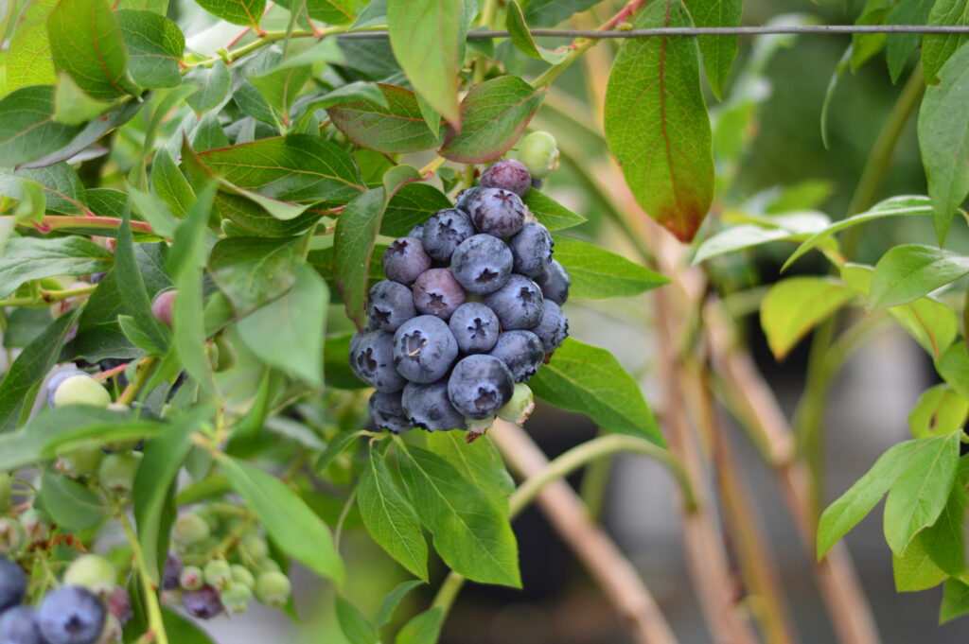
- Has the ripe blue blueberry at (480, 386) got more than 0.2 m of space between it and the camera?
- yes
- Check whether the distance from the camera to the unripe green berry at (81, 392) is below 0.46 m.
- yes
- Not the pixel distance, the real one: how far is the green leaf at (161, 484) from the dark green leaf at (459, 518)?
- 0.098 m
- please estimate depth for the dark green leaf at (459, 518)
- 0.340 m
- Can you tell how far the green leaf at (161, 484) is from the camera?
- 0.265 m
